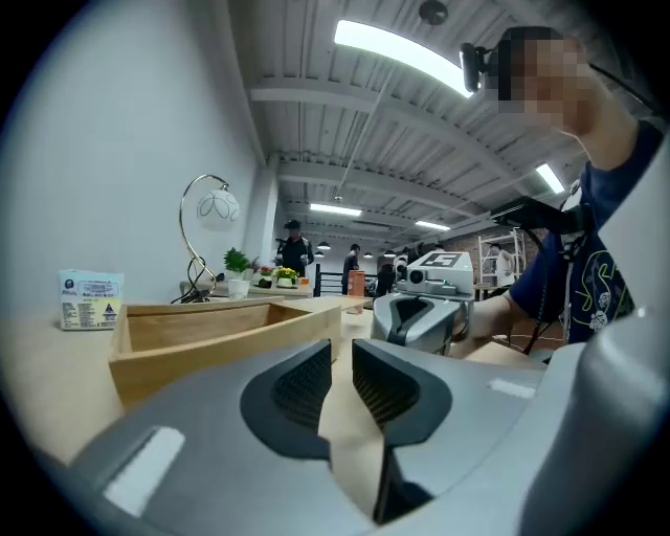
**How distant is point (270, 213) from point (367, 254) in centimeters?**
293 cm

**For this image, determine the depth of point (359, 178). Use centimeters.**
271 cm

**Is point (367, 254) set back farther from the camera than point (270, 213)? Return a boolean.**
true

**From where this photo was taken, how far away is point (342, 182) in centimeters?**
267 cm

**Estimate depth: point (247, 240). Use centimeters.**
209 cm

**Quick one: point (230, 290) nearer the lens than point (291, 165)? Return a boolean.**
true

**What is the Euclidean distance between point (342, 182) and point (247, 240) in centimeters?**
190 cm

